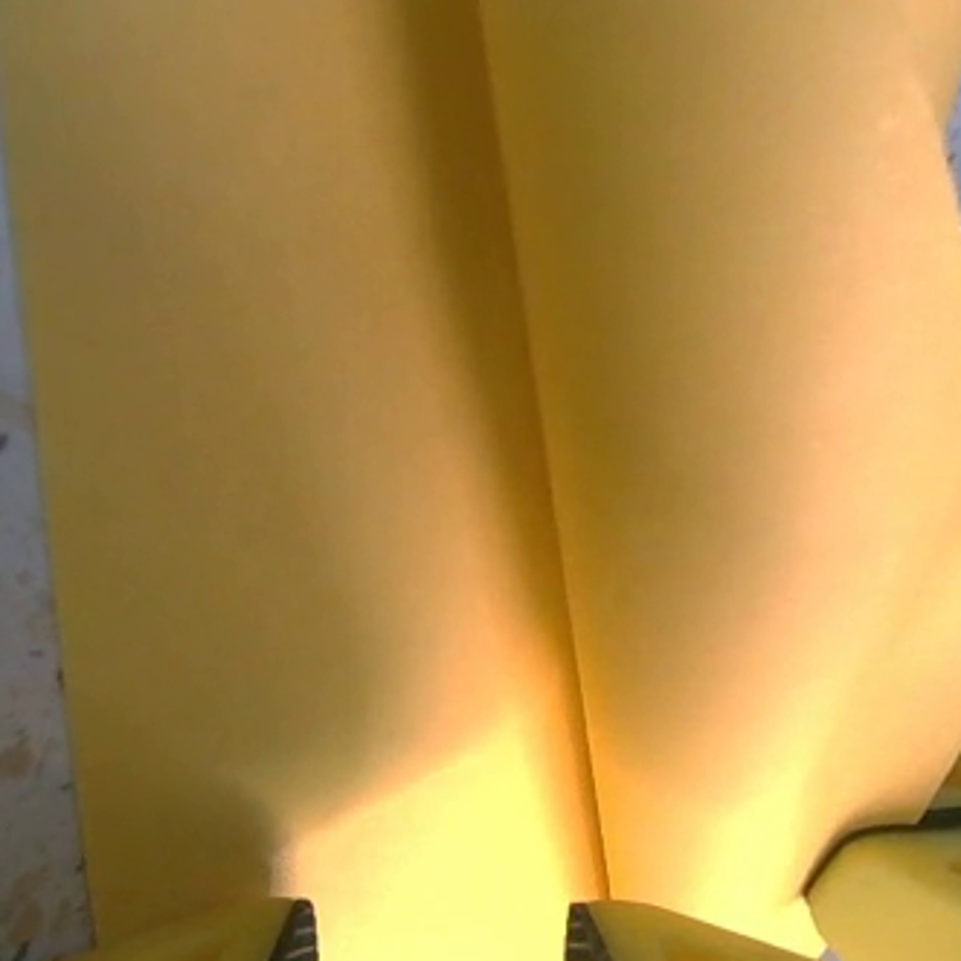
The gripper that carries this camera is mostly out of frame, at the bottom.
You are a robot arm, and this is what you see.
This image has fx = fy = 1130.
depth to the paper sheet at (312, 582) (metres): 0.077
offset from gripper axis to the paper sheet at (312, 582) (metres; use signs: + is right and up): -0.009, +0.035
